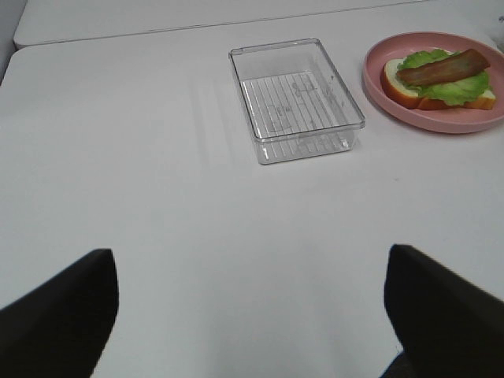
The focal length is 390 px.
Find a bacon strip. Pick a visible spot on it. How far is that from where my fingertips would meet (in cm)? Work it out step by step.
Where the fingertips would meet: pixel (250, 273), depth ≈ 12.1 cm
Bacon strip: pixel (457, 67), depth ≈ 52.8 cm
Forward = object depth - fingertip depth = 52.8 - 12.1 = 40.7 cm
Right of the fingertips ≈ 27.9 cm
Down from the fingertips ≈ -17.2 cm
Total distance = sqrt(forward^2 + right^2 + down^2) = sqrt(40.7^2 + 27.9^2 + (-17.2)^2) = 52.3 cm
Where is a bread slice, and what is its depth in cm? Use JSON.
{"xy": [406, 98], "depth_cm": 52.2}
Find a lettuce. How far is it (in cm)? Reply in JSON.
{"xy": [462, 90], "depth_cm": 51.9}
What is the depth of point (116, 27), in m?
0.69
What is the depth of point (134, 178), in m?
0.46
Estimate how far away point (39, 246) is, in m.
0.41
